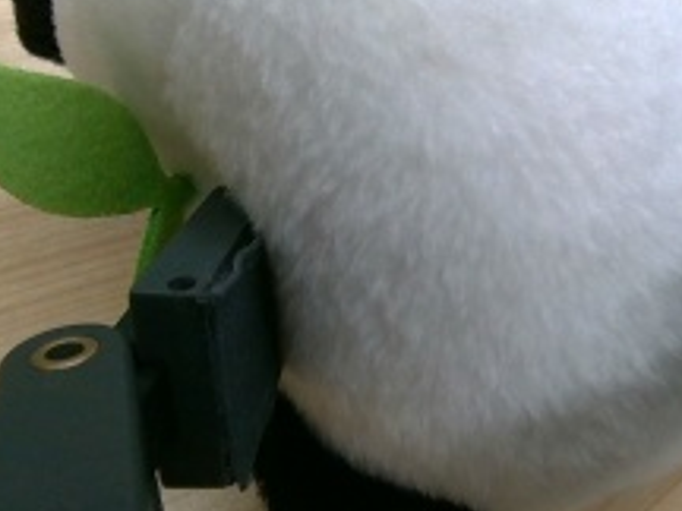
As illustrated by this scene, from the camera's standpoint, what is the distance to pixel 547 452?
0.097 meters

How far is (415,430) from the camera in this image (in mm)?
99

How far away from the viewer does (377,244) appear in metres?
0.092

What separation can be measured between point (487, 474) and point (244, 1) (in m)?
0.075

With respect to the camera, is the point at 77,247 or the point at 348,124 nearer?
the point at 348,124

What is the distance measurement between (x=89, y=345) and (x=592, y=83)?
0.218 ft

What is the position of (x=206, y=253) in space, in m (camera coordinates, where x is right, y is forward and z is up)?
(-0.014, 0.079, 0.000)

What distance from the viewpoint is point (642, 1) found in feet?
0.276

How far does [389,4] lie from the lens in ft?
0.286

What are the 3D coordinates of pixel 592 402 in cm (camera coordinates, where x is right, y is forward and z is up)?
(3.1, 8.2, -1.8)

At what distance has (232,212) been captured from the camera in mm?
88

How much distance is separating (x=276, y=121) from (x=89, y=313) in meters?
0.081

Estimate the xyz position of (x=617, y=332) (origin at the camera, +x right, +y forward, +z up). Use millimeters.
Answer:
(33, 80, -9)

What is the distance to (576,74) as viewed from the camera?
0.277 feet

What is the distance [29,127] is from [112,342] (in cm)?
4.6

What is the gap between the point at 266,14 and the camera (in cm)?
9.2

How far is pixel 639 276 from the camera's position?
0.078 metres

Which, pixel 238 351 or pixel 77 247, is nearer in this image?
pixel 238 351

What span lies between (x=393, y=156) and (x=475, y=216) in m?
0.017

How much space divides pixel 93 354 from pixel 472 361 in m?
0.042
